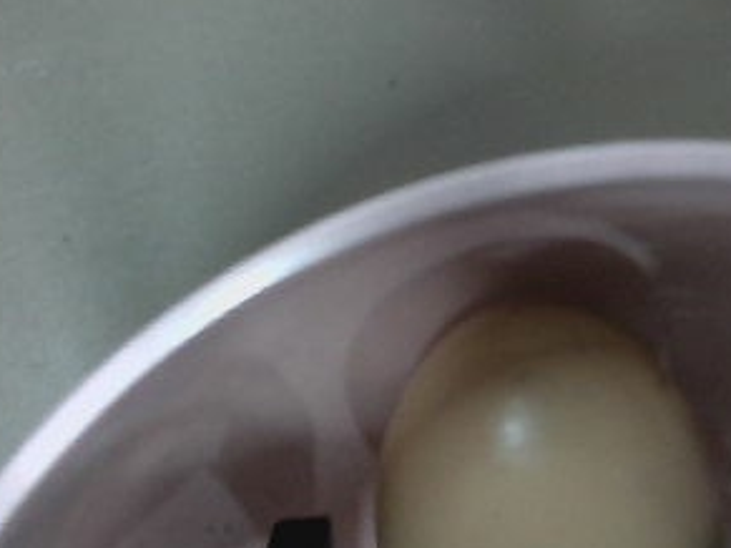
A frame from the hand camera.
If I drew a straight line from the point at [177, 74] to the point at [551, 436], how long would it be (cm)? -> 8 centimetres
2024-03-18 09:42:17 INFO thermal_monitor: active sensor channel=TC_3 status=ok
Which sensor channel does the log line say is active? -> Channel TC_3
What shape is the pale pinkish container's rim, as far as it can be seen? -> The visible part of the rim is a smooth curve.
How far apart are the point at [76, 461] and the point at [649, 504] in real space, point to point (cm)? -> 8 centimetres
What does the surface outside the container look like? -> A plain grey-green surface
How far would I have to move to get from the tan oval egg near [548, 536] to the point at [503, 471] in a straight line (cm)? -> 1 centimetre
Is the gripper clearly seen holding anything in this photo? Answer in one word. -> No
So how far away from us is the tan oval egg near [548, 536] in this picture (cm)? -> 14 centimetres
